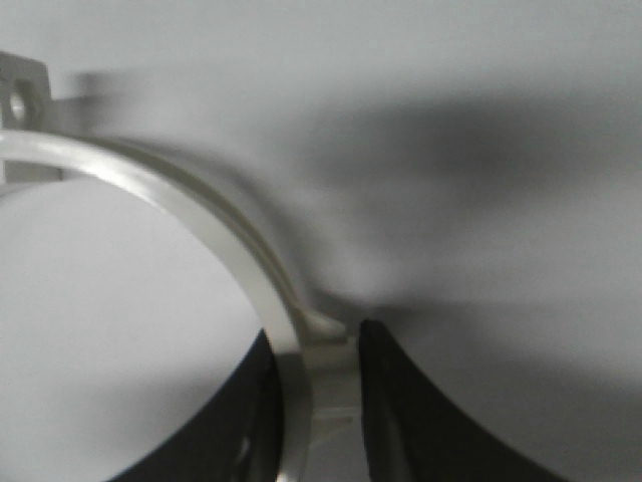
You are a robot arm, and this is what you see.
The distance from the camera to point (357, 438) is 76 mm.
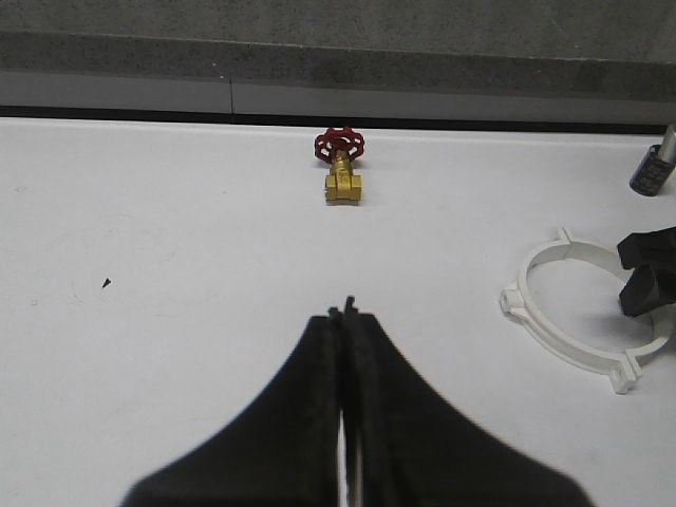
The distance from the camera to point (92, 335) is 380 mm.
